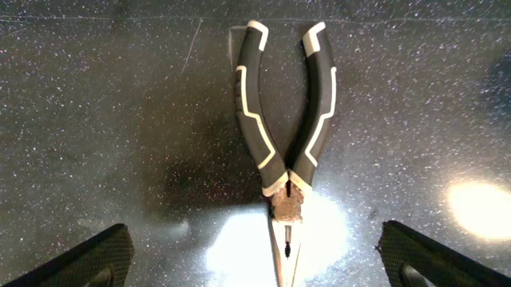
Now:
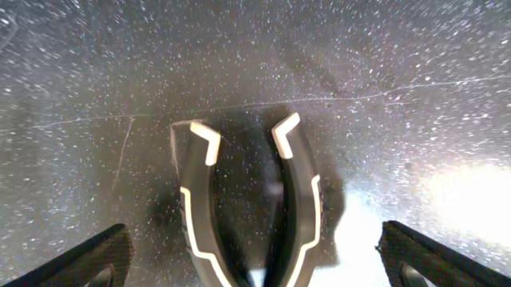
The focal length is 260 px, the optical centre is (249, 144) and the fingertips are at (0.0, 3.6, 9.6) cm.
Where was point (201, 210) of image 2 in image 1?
[253, 82]
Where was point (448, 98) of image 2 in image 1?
[429, 31]
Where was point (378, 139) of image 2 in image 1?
[378, 56]
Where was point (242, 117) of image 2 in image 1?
[281, 28]
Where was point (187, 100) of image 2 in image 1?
[243, 10]
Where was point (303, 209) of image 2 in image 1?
[323, 87]
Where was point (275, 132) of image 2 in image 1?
[308, 32]
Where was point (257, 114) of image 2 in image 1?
[292, 27]
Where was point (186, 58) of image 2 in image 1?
out of view
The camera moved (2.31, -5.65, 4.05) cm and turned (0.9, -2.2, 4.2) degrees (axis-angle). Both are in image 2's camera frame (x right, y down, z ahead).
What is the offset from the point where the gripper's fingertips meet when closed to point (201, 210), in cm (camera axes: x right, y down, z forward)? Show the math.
Match in image 1: (253, 82)
Lens distortion: small
Without the rotation = (253, 82) rotated by (-0.9, 2.2, -4.2) degrees = (259, 86)
Shift in y = 86 - 210 = -124 px
Pixels from centre = 86 - 144 = -58 px
Depth = (focal length · move down - pixels from centre · move ahead) / shift = (260 · (-5.65) - (-58) · 4.05) / (-124) = (-1469 - (-234.9)) / (-124) = -1234.1 / (-124) = 10.0 cm
Right of the camera = (x - centre x) · depth / focal length = (201 - 249) · 10.0 / 260 = -1.8 cm
Down from the camera = (y - centre y) · depth / focal length = (210 - 144) · 10.0 / 260 = 2.5 cm
Offset = (right, down, depth) - fingertips = (-1.8, 2.5, 10.0) - (0.0, 3.6, 9.6) = (-1.8, -1.1, 0.4) cm
If I closed now, would that point be between the fingertips? maybe
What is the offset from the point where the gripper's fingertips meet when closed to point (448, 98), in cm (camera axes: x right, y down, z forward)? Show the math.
Match in image 1: (429, 31)
Lens distortion: small
Without the rotation = (429, 31) rotated by (-0.9, 2.2, -4.2) degrees = (434, 19)
Shift in y = 19 - 98 = -79 px
Pixels from centre = 19 - 144 = -125 px
Depth = (focal length · move down - pixels from centre · move ahead) / shift = (260 · (-5.65) - (-125) · 4.05) / (-79) = (-1469 - (-506.25)) / (-79) = -962.75 / (-79) = 12.2 cm
Right of the camera = (x - centre x) · depth / focal length = (448 - 249) · 12.2 / 260 = 9.3 cm
Down from the camera = (y - centre y) · depth / focal length = (98 - 144) · 12.2 / 260 = -2.2 cm
Offset = (right, down, depth) - fingertips = (9.3, -2.2, 12.2) - (0.0, 3.6, 9.6) = (9.3, -5.8, 2.6) cm
If I closed now, would that point be between the fingertips? no
